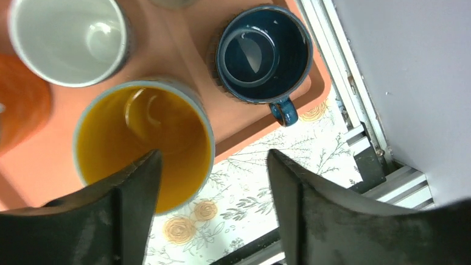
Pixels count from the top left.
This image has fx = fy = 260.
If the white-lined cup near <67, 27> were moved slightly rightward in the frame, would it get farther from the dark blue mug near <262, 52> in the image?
no
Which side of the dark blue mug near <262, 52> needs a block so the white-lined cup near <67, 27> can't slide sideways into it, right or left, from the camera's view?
left
